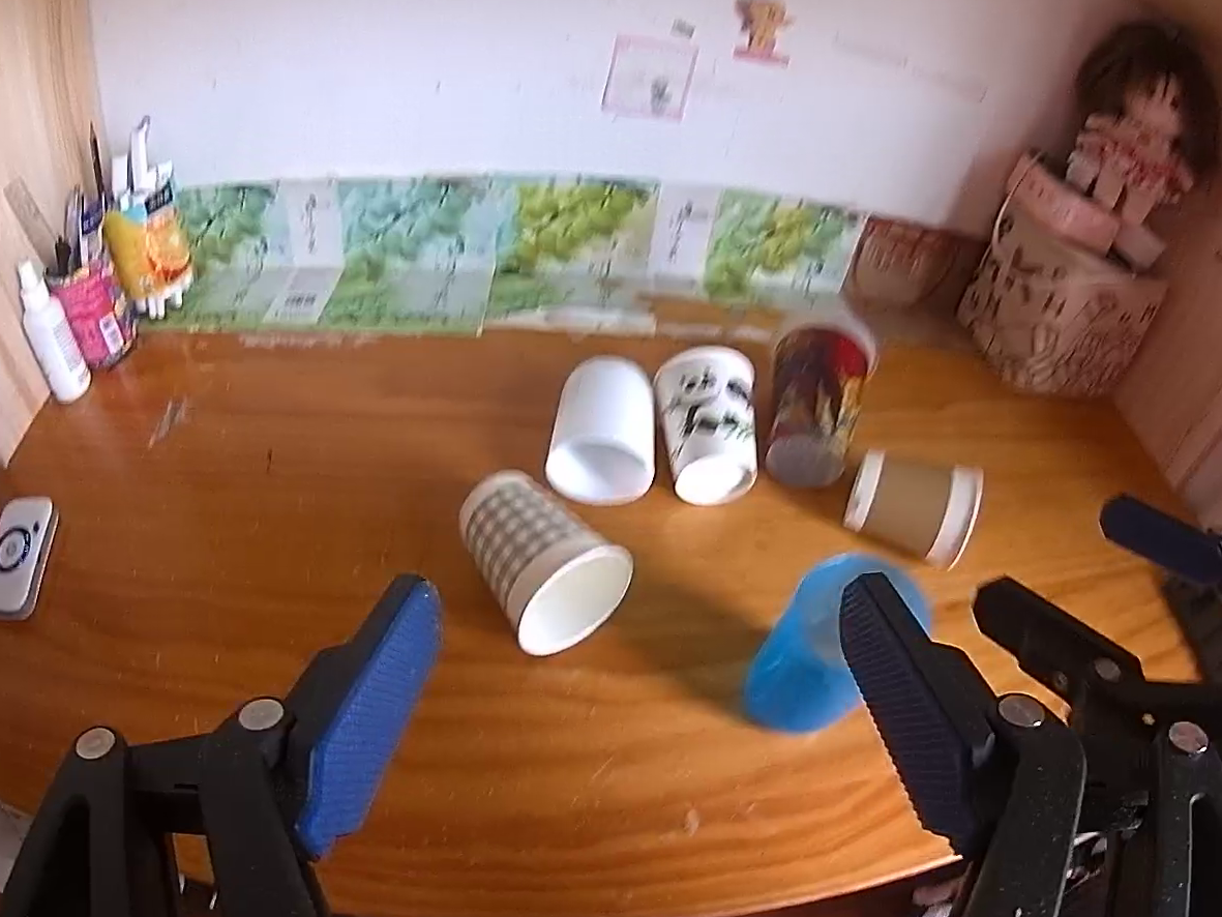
How far into the scene is the grid-pattern paper cup, counting from the camera?
30.1 cm.
Not the length, the width: how wide is the grid-pattern paper cup?
6.1 cm.
What's your best estimate of how long the grid-pattern paper cup is?
10.0 cm.
